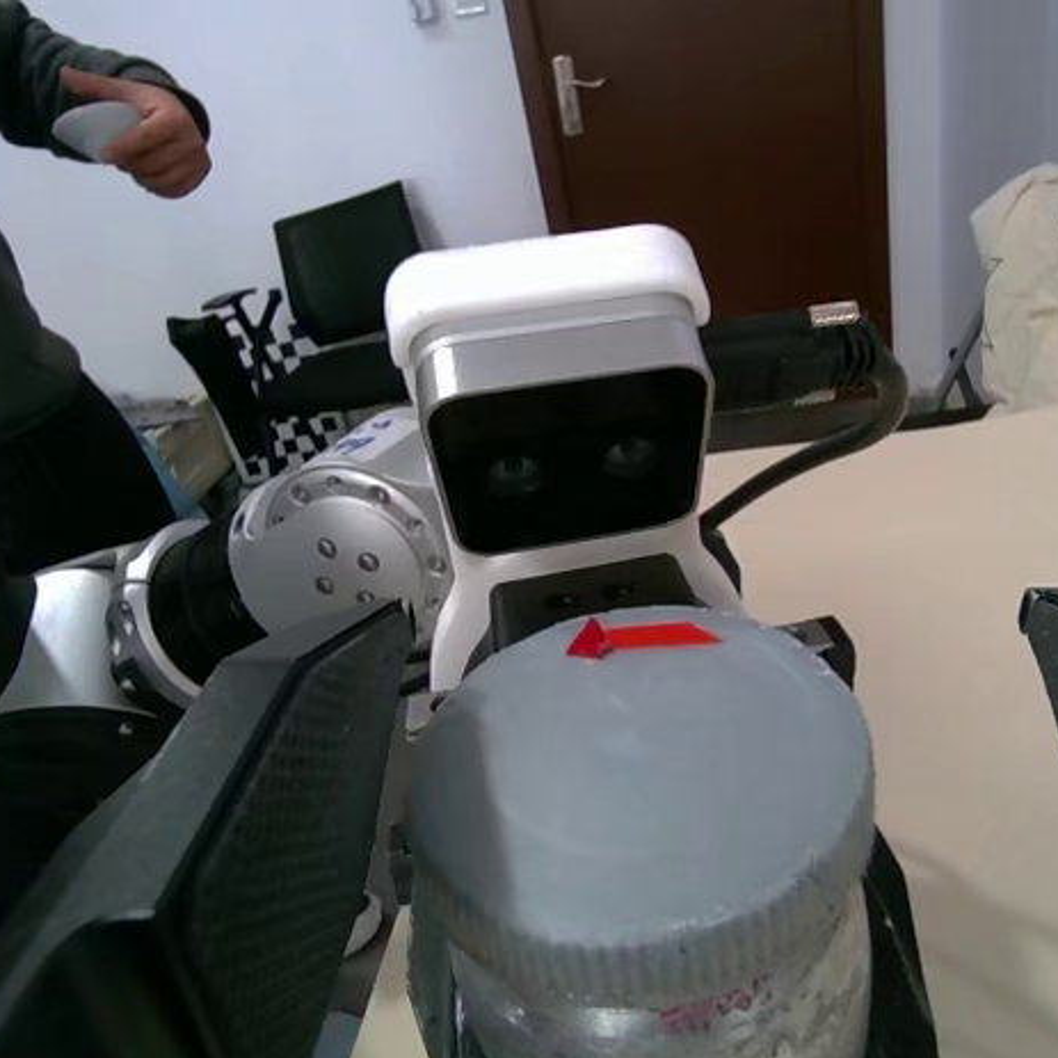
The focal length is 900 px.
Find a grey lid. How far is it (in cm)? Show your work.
Pixel: (645, 823)
Opposite edges: (412, 806), (871, 806)
Span in pixels = 871 - 412 = 459 px
Physical span ~ 4.2 cm
Distance = focal length * physical span / span in pixels = 900 * 4.2 / 459 = 8.2 cm
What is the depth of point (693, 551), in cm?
15.9
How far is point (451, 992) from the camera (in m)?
0.089
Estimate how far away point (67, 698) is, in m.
0.264
